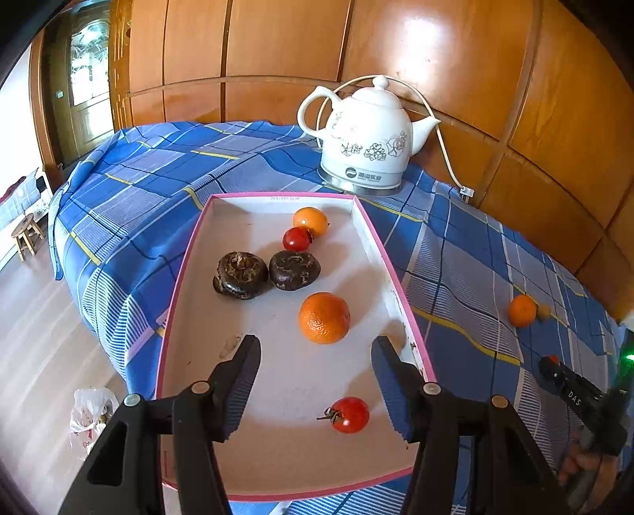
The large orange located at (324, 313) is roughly 4 cm across.
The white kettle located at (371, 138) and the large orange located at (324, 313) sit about 27 cm from each other.
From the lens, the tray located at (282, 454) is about 13 cm away.
